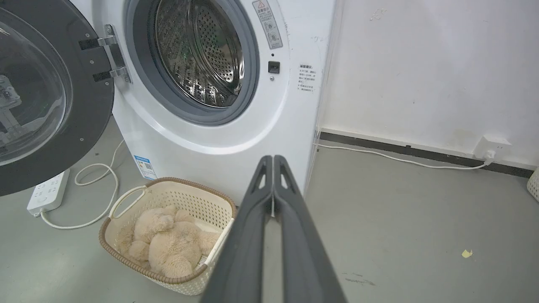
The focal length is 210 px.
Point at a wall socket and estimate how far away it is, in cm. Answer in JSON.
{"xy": [491, 143], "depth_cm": 76.7}
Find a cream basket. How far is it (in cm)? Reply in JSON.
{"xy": [210, 206], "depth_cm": 60.4}
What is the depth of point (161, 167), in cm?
69.2
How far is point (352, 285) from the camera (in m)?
0.520
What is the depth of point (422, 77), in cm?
75.4
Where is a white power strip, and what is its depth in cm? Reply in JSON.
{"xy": [45, 199], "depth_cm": 69.6}
